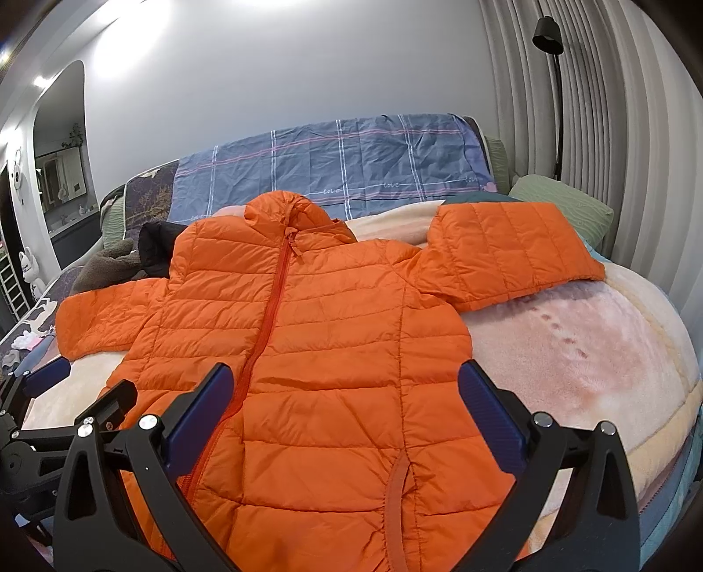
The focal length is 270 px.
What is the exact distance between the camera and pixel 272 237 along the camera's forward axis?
38.0 centimetres

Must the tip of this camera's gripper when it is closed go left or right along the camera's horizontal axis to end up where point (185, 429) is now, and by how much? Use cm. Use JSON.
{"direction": "left", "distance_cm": 5.1}

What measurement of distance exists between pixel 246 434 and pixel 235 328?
12.8 cm

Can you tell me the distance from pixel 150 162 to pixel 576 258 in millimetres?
1808

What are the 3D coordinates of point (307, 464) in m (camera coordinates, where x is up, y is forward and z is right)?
(-0.110, 0.142, -0.025)

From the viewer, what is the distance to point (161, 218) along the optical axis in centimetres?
105.7

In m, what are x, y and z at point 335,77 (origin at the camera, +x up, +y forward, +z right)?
(1.033, 1.028, -0.062)

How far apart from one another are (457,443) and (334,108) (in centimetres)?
136.7

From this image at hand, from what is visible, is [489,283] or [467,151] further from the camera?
[467,151]

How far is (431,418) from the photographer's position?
0.164 meters

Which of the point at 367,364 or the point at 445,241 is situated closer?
the point at 367,364

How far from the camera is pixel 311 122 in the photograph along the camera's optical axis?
112.0 cm

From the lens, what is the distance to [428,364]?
205 mm

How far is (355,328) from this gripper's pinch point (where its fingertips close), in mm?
123

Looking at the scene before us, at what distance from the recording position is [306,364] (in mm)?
216

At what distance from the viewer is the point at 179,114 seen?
40.64 inches

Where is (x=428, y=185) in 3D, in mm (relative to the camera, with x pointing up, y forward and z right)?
(425, 1023, 333)

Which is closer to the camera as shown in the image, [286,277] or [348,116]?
[286,277]

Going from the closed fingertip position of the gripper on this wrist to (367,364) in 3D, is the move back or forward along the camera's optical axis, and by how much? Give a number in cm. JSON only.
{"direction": "forward", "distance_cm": 8.2}

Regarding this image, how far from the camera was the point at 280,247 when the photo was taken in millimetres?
376

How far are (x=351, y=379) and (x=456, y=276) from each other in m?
0.159

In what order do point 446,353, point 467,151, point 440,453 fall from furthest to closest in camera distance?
point 467,151 > point 446,353 > point 440,453

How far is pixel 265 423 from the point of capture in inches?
6.55

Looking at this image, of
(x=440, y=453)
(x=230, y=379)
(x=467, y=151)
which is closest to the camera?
(x=230, y=379)

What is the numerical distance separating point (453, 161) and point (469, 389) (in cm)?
117.7

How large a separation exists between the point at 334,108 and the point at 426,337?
126.7 centimetres

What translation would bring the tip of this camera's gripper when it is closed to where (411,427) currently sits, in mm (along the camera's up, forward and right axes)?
(-56, 32, 42)
